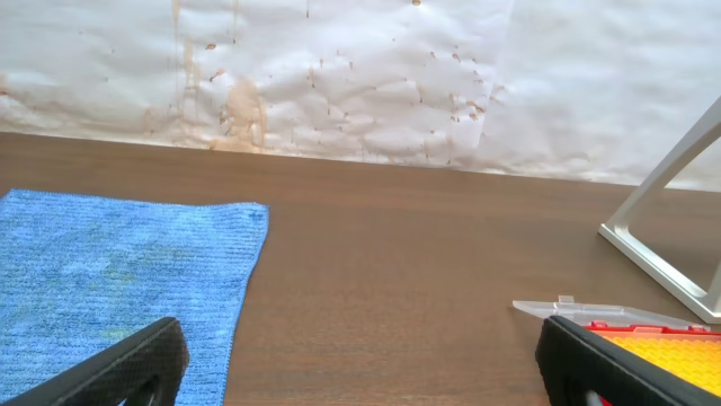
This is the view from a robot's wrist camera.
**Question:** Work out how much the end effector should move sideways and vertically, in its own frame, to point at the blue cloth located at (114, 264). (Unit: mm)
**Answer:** 237 millimeters to the left; 128 millimeters down.

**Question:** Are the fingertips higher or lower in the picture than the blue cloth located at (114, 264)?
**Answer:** Lower.

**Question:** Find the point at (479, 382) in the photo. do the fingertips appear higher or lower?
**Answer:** Higher.

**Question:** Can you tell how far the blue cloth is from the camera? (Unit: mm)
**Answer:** Approx. 340 millimeters.

